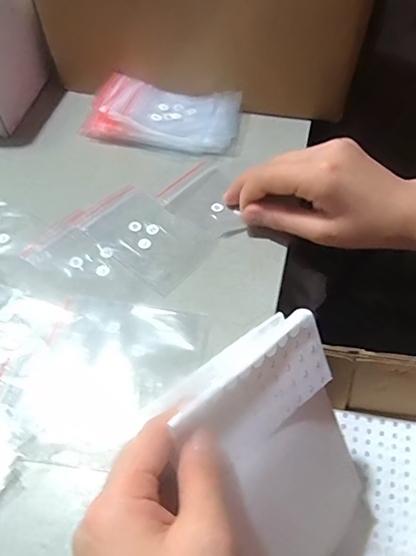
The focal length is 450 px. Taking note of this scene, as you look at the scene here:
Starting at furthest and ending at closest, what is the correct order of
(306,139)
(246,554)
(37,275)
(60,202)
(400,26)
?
(400,26), (306,139), (60,202), (37,275), (246,554)

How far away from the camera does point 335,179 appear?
318 millimetres

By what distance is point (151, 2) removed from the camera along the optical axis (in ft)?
1.396

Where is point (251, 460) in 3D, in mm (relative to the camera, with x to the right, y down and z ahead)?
(26, 111, 271)

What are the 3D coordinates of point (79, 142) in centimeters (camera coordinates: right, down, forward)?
(-12.9, -13.5, 46.8)

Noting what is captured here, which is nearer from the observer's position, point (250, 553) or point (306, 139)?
point (250, 553)

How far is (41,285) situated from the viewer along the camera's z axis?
0.356 meters

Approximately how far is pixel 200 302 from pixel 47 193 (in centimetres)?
18.8

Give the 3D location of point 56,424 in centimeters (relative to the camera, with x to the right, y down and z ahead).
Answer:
(-9.8, 9.5, 28.8)

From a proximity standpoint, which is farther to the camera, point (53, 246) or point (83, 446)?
point (53, 246)

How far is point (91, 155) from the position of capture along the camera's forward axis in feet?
1.499

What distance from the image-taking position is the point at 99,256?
0.373 meters

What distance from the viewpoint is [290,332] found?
0.289 meters

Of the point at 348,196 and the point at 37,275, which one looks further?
the point at 37,275

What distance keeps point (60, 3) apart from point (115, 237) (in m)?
0.232

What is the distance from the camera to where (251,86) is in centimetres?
46.4

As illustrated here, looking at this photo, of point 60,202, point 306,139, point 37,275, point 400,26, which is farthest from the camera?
point 400,26

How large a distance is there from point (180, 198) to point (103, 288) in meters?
0.112

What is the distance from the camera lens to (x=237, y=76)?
460mm

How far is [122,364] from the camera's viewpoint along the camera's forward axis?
1.034ft

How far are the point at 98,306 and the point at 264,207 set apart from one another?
14.9 centimetres

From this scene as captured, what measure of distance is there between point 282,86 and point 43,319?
1.030 feet
